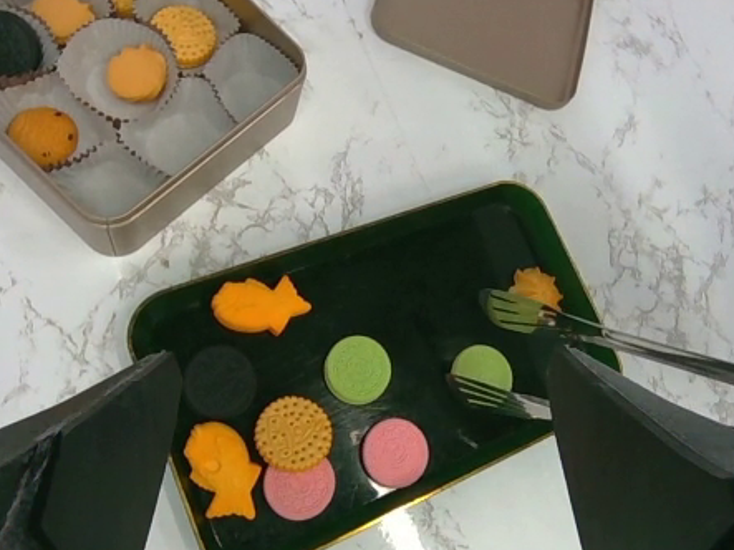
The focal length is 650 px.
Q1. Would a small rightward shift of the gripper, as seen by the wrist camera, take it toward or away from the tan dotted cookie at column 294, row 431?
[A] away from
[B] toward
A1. [A]

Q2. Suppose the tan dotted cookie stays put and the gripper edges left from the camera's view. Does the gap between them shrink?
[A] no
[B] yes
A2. [B]

